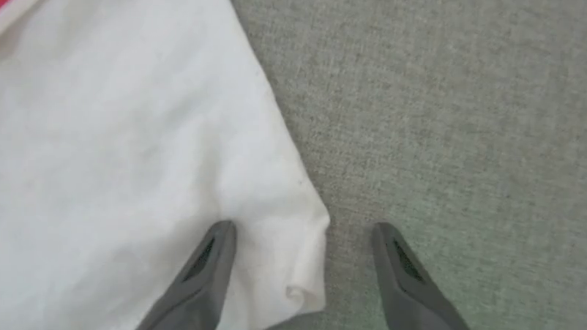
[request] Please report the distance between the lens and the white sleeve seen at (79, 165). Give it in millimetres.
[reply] 96 millimetres, roughly.
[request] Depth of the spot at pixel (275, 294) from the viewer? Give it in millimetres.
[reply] I'd estimate 95 millimetres.
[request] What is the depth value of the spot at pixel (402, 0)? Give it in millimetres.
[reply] Close to 108 millimetres.
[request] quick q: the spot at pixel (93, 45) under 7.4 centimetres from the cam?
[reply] no
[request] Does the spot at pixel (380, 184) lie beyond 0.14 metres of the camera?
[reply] no
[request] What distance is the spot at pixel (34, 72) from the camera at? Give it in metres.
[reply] About 0.098 metres.
